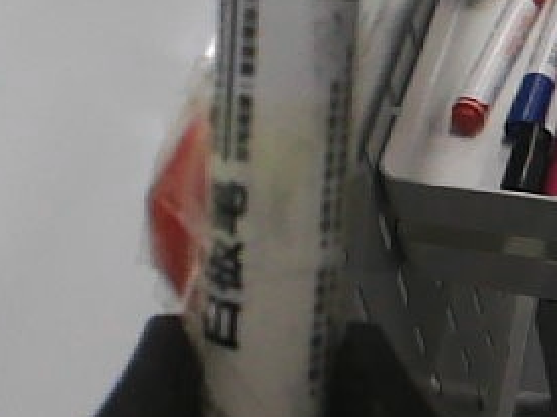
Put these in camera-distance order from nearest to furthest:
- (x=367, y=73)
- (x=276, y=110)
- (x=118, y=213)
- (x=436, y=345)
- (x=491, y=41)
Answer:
1. (x=276, y=110)
2. (x=118, y=213)
3. (x=367, y=73)
4. (x=491, y=41)
5. (x=436, y=345)

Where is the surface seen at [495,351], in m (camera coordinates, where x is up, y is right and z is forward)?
(-0.090, 0.138, 0.650)

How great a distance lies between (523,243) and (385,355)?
1.090 feet

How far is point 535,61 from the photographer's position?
0.458 meters

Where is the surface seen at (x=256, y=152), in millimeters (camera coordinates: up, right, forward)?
(5, -2, 95)

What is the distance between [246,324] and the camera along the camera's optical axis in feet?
0.327

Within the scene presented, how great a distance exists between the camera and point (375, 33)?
10.11 inches

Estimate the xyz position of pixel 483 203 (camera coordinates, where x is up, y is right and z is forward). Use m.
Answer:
(0.002, 0.084, 0.411)

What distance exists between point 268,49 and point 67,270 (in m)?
0.109

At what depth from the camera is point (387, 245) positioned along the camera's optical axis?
44.9 cm

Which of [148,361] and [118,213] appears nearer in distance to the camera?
[148,361]

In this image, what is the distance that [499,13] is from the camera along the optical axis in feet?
1.636

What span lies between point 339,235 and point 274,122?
0.047 feet

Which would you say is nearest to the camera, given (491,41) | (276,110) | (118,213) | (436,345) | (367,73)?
(276,110)

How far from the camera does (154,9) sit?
225 millimetres

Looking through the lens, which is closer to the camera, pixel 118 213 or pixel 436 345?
pixel 118 213

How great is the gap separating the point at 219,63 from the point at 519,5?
41.8cm

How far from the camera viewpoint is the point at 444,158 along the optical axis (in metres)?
0.442

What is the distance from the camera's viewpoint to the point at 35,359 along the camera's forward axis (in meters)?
0.181

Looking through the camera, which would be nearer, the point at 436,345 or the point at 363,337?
the point at 363,337

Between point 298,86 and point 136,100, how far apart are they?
0.125 m

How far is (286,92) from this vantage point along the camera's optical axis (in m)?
0.093
